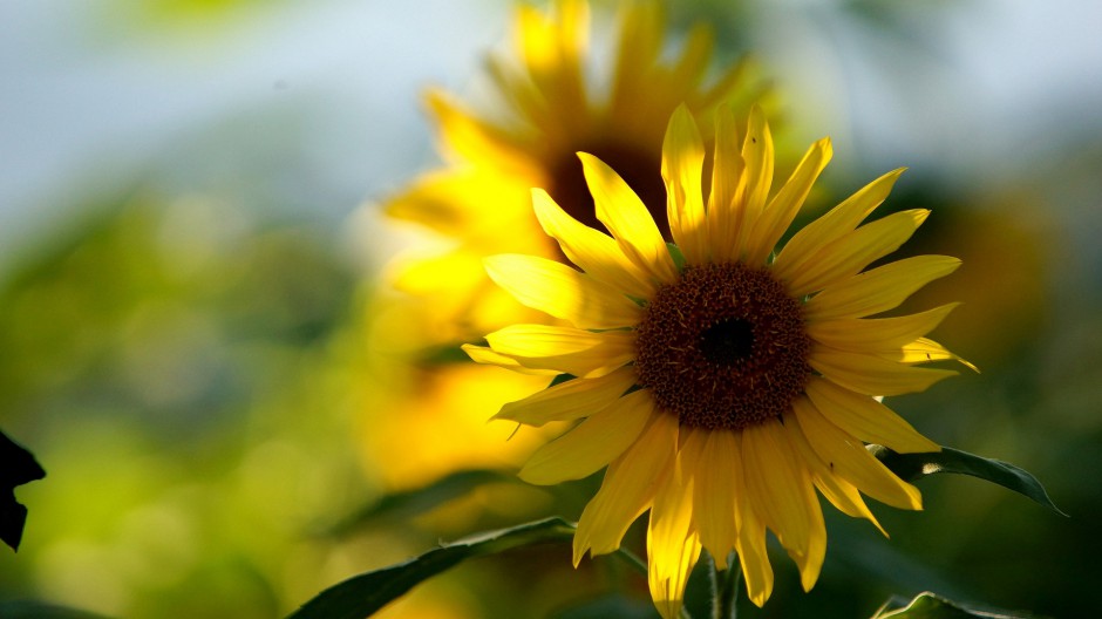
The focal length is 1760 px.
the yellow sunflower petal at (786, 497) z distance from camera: 45.2 cm
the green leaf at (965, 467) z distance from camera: 42.0 cm
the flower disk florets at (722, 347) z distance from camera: 48.5 cm
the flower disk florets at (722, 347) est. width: 4.4 cm
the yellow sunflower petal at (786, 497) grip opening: 1.5 cm
